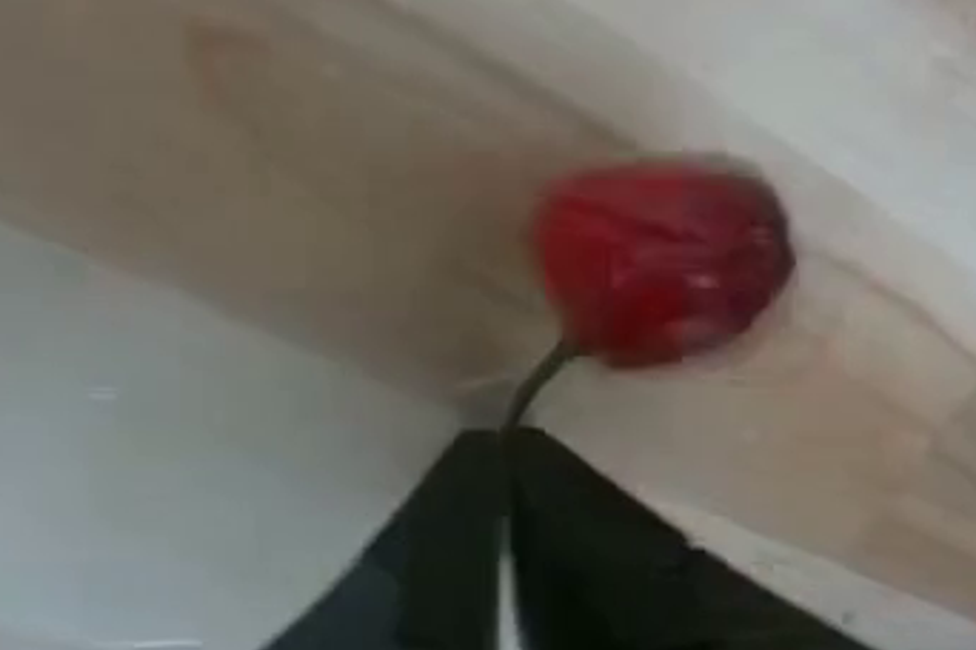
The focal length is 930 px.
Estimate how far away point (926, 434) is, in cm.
12.6
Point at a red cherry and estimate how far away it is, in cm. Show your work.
Position in the image: (663, 260)
Edges: (546, 284), (786, 233)
Span in the image = sqrt((786 - 546)^2 + (284 - 233)^2) = 245 px
Physical span ≈ 2.7 cm
Depth = focal length * physical span / span in the image = 930 * 2.7 / 245 = 10.2 cm
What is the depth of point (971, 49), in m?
0.105
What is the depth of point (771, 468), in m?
0.121
